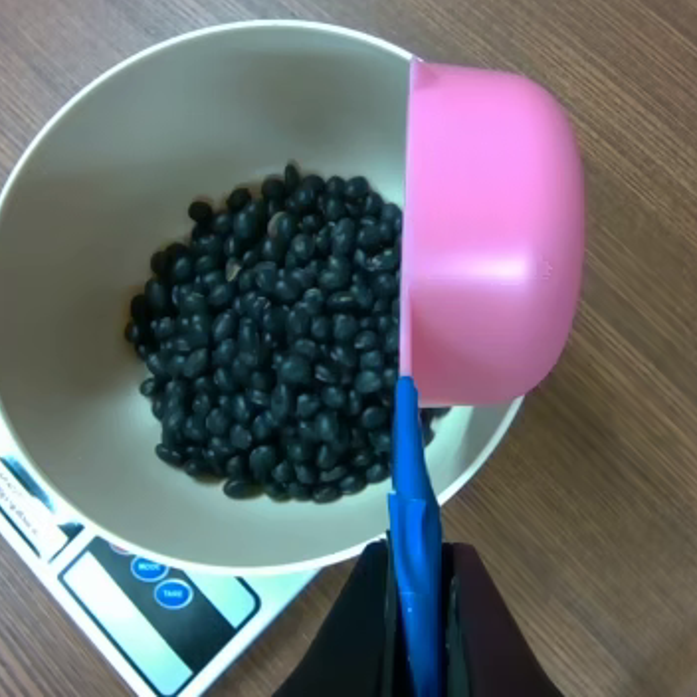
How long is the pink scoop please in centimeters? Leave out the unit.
7.1
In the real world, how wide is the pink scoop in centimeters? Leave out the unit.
3.7
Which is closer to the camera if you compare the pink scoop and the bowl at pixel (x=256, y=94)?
pink scoop
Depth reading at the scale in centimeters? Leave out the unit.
24.7
